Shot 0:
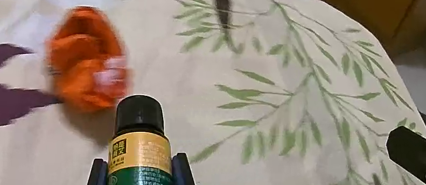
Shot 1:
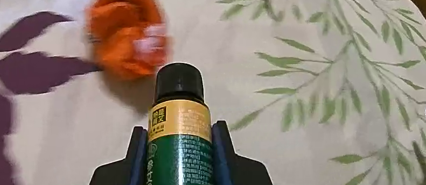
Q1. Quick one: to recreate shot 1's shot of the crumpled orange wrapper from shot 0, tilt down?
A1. Yes

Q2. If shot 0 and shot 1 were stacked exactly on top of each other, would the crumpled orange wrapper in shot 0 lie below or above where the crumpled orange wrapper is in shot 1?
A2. Below

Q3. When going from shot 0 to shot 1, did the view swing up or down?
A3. Down

